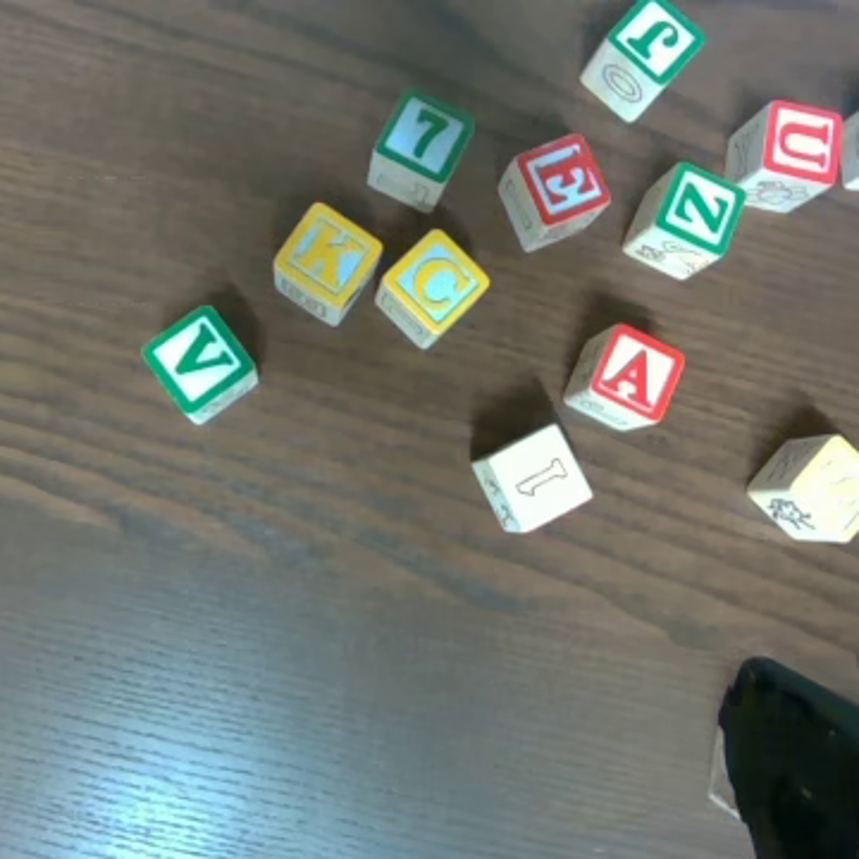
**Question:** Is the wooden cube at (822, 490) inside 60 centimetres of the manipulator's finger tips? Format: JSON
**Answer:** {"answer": true}

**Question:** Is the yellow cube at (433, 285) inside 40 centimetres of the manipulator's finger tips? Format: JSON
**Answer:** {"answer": true}

